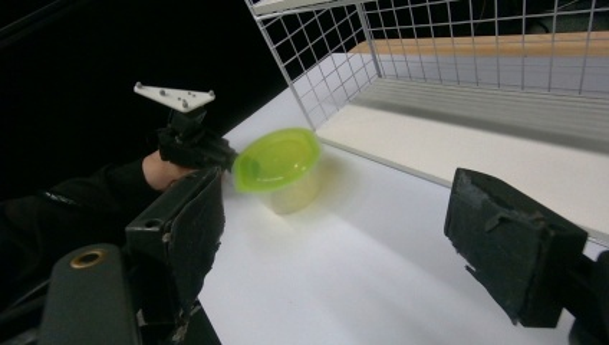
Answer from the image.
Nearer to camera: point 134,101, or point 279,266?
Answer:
Looks like point 279,266.
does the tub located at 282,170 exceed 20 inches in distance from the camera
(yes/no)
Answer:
no
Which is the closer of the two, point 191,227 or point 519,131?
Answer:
Point 191,227 is nearer the lens.
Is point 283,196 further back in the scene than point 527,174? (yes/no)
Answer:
yes
